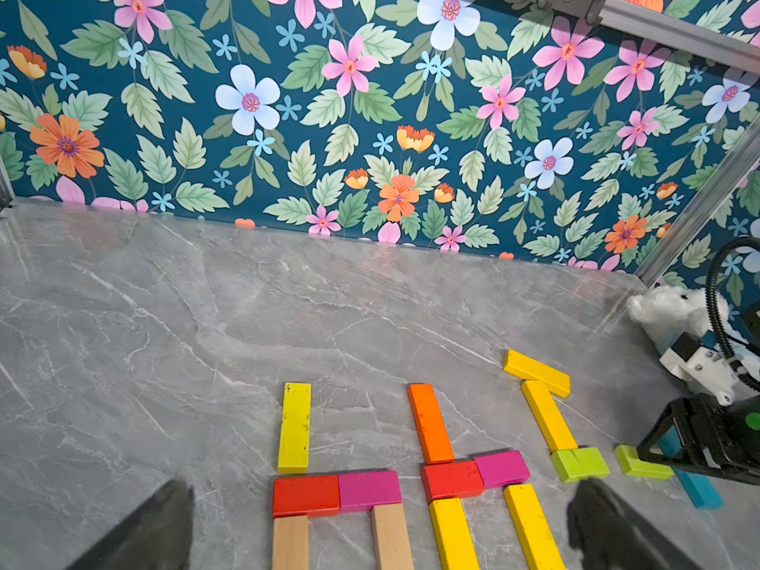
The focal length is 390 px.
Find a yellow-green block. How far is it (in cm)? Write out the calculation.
Location: (296, 425)
Opposite edges: (292, 473), (297, 382)
Apparent span = √((297 - 292)² + (473 - 382)²) = 91 px
Physical span ≈ 8.9 cm
Distance from the camera = focal length × physical span / apparent span = 390 × 8.9 / 91 = 38.1 cm
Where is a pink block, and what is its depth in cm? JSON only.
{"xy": [370, 491], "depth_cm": 37.6}
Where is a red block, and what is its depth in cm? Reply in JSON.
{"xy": [305, 496], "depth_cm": 35.8}
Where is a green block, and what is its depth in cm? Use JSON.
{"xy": [579, 463], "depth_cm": 45.4}
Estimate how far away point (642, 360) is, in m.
0.642
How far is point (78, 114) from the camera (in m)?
0.527
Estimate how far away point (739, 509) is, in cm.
47.9
